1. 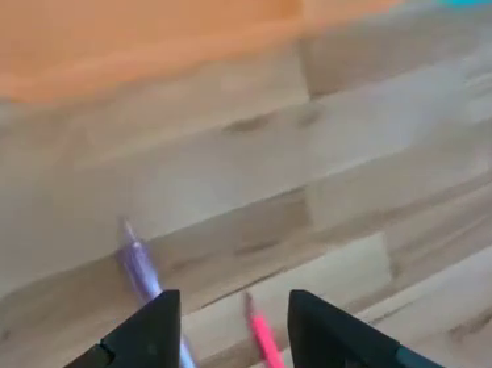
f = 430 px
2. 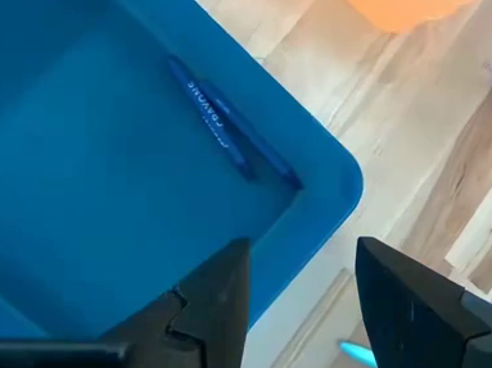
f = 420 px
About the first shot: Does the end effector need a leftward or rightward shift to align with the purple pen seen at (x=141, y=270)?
left
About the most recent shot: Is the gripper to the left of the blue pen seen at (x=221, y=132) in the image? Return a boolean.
false
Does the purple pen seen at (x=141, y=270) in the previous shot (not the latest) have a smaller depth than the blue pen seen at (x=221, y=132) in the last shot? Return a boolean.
true
